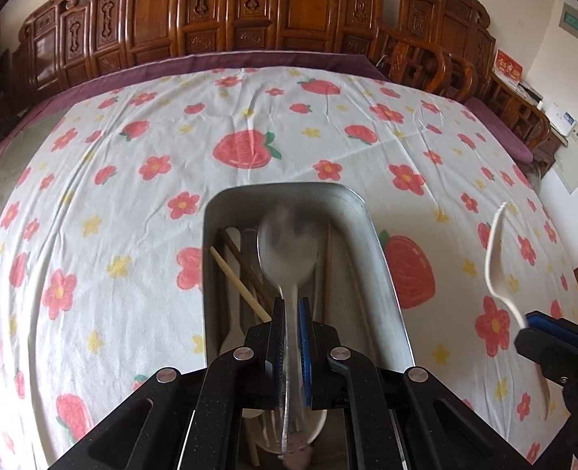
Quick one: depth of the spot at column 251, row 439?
About 117 mm.
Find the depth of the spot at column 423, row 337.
About 185 mm.
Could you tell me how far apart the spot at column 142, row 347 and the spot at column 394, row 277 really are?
About 229 mm.
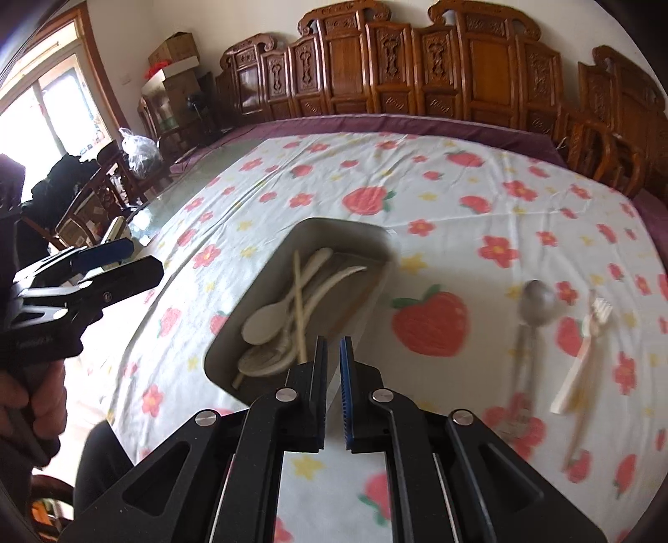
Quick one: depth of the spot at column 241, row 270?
About 343 mm.
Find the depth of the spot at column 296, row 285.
About 271 mm.
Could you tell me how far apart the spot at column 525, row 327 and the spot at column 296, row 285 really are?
About 250 mm.
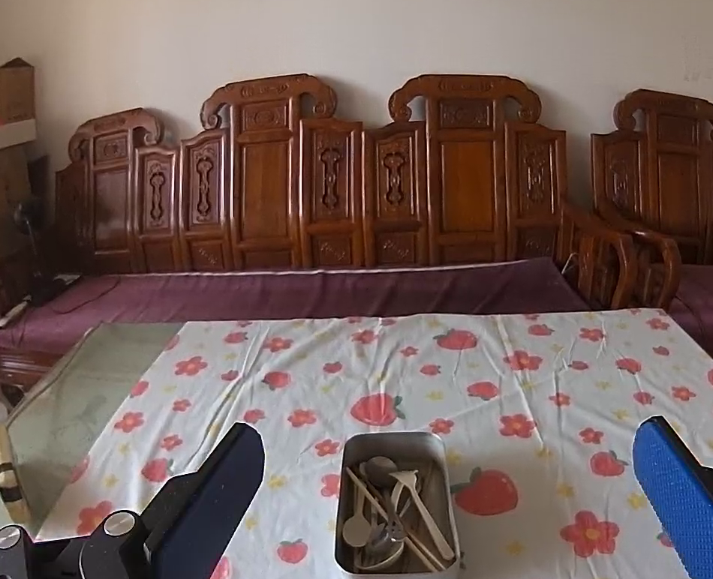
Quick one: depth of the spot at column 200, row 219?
About 1651 mm.
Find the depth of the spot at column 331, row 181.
About 1564 mm.
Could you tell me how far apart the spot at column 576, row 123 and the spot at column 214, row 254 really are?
About 1399 mm.
